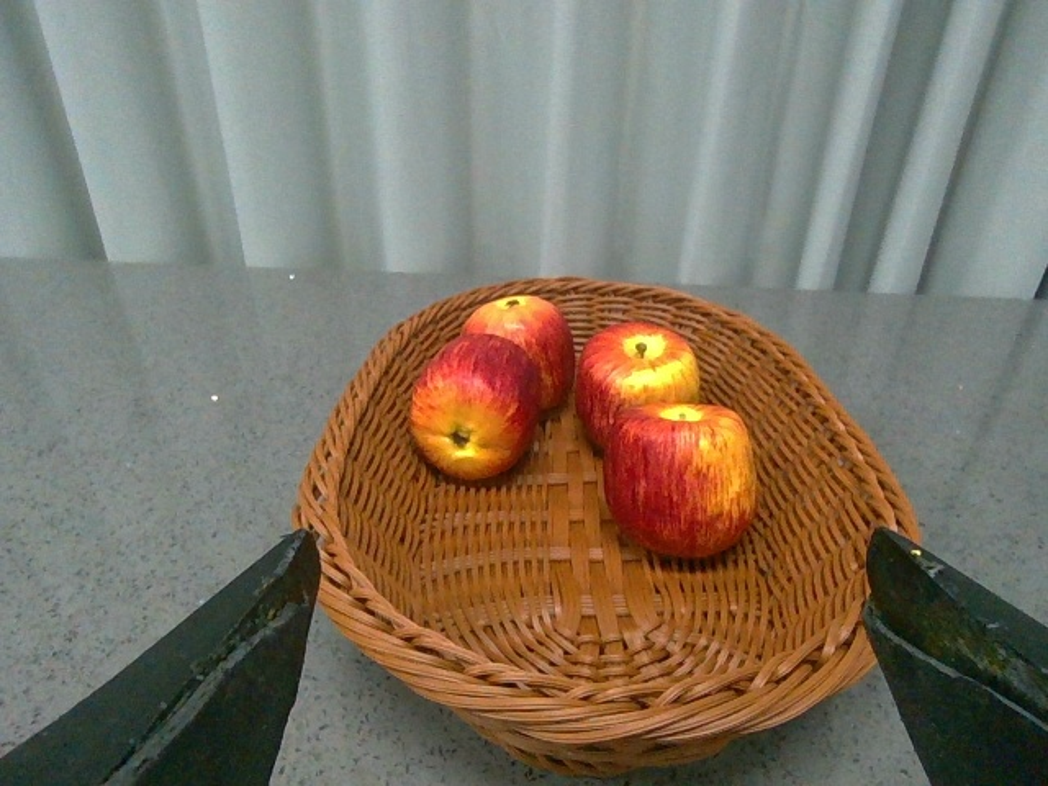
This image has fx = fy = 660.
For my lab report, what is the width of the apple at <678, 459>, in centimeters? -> 6.2 cm
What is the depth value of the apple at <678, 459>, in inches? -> 10.4 in
